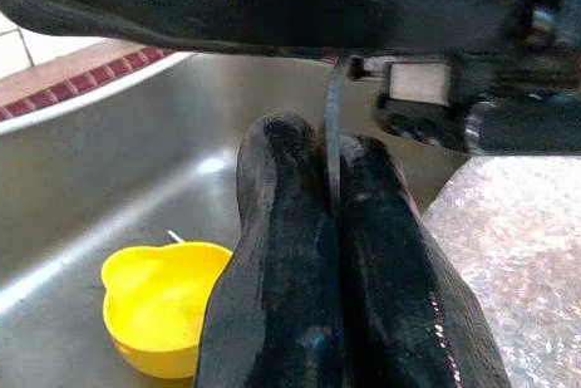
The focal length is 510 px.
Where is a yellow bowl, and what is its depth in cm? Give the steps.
Position in the image: (159, 288)
Opposite edges: (133, 366), (171, 244)
Apparent span = √((171 − 133)² + (366 − 244)²) = 128 px
True span ≈ 9.7 cm
Distance from the camera = focal length × true span / apparent span = 510 × 9.7 / 128 = 38.6 cm
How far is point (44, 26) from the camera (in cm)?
6.7
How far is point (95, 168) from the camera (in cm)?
46.2
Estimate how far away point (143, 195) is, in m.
0.510
